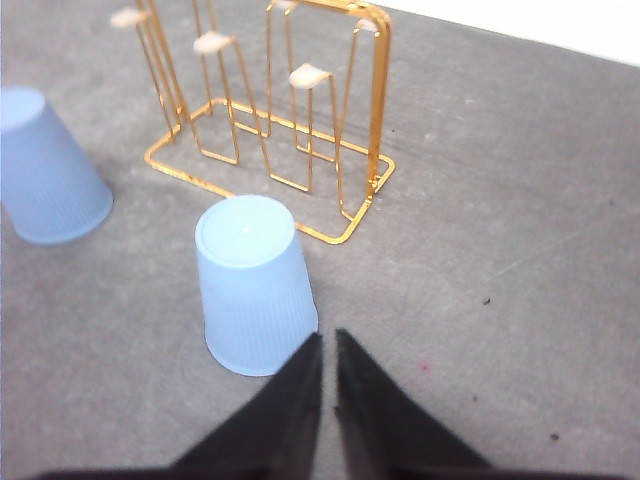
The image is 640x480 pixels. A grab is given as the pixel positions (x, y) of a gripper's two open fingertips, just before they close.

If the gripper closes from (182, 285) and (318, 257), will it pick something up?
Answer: Yes

